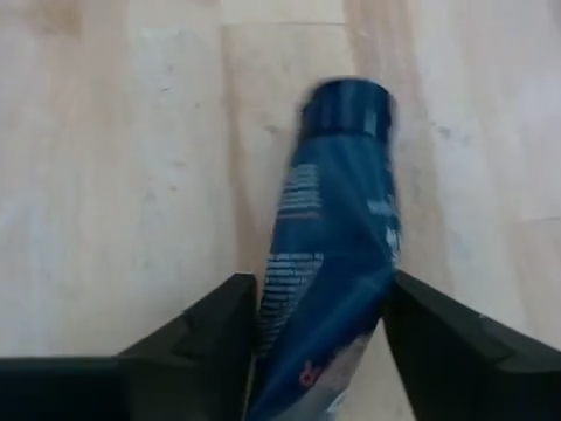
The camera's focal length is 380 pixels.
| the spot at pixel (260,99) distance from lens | 5.0 in |
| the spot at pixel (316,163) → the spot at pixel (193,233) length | 1.8 in |
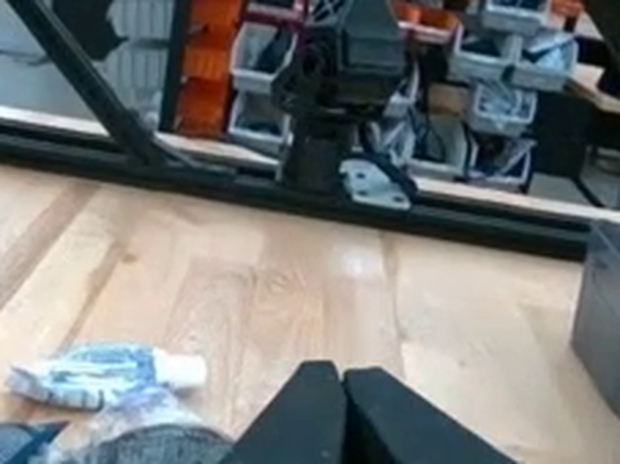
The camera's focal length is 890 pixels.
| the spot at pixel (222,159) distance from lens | 30.3 in |
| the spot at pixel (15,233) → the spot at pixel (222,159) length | 9.0 in |
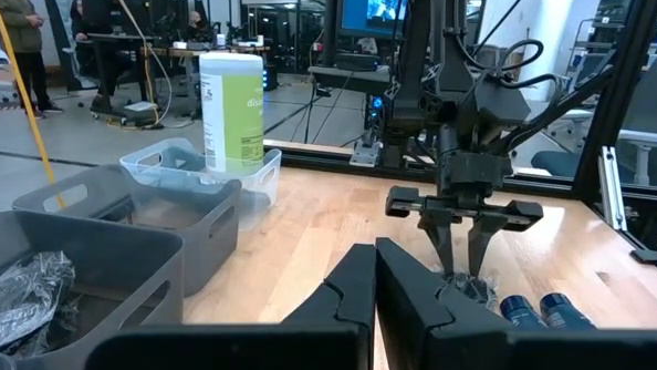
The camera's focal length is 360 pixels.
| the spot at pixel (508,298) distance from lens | 13.5 in |
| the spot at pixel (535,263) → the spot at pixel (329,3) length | 43.2 in |
